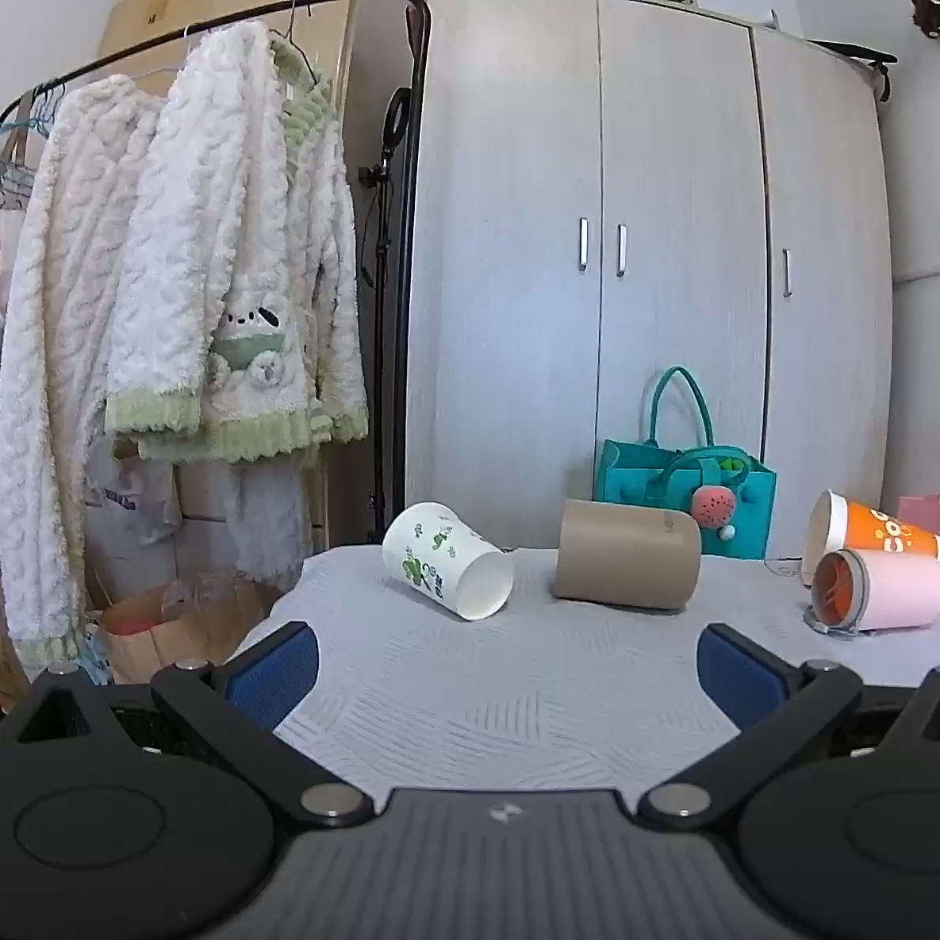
narrower than 120 mm, the white paper cup seen at (435, 553)?
a) No
b) Yes
-> b) Yes
Please, the length of the white paper cup seen at (435, 553)?
a) 56 mm
b) 31 mm
c) 181 mm
d) 100 mm
-> d) 100 mm
Which one is closer to the lens, the brown paper bag seen at (227, 607) or the white paper cup seen at (435, 553), in this image?
a) the brown paper bag
b) the white paper cup
-> b) the white paper cup
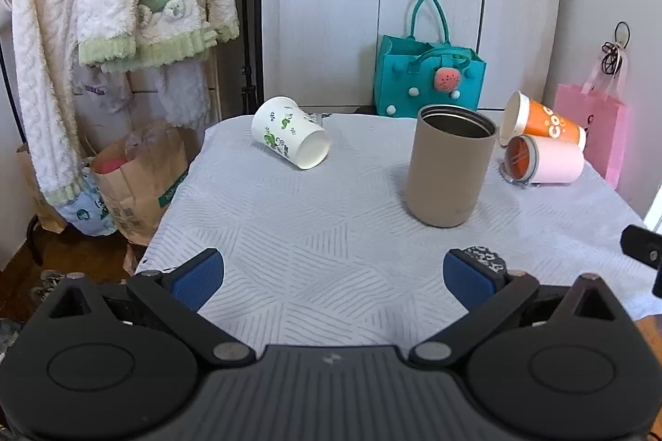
Which one is closer to the lens, the beige tumbler seen at (454, 140) or the orange cup seen at (526, 117), in this image?
a) the orange cup
b) the beige tumbler
-> b) the beige tumbler
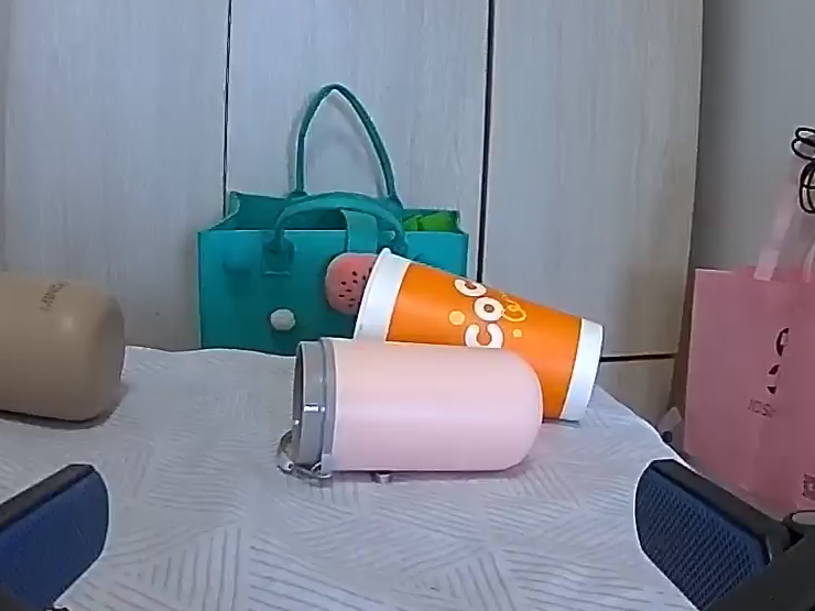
Which one is closer to the lens, the teal bag seen at (262, 260) or the pink tumbler seen at (379, 408), in this image?
a) the teal bag
b) the pink tumbler
-> b) the pink tumbler
